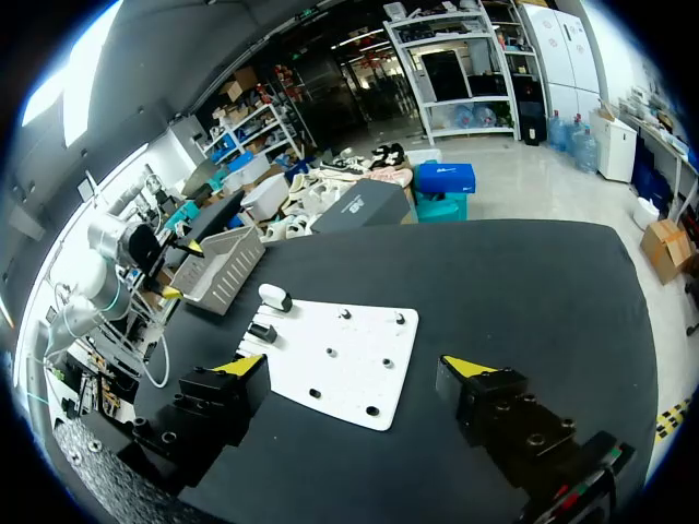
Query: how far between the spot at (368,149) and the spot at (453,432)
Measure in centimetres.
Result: 356.0 cm.
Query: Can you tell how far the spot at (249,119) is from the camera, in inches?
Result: 113.7 in.
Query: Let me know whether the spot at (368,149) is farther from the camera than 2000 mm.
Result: Yes.
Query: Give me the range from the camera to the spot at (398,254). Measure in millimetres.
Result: 384 mm.
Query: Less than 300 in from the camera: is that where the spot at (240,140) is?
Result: Yes.
